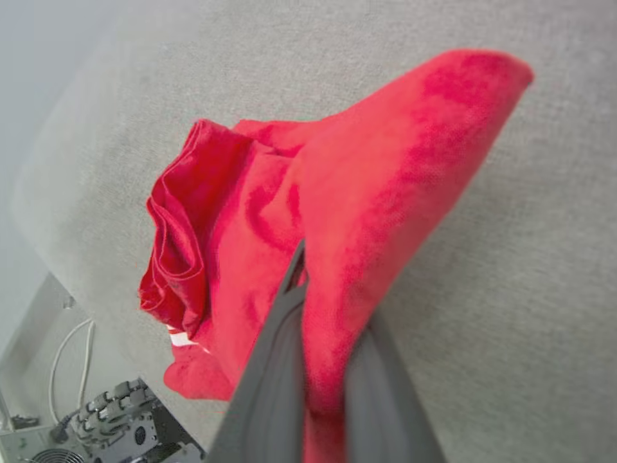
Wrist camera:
[request] What's nearer the camera in this picture, the point at (46, 190) or the point at (268, 227)?
[reply] the point at (268, 227)
[request] Estimate how far from the lens the point at (502, 205) is. (in millimetres)
[reply] around 150mm
[request] Guess how far the point at (112, 106) is from the lens. (in millimetres)
[reply] around 381mm
[request] What is the distance between the camera and the point at (576, 101)? (in millimetres)
[reply] around 150mm
[request] Is the point at (477, 402) or is the point at (151, 160) the farther one from the camera?
[reply] the point at (151, 160)
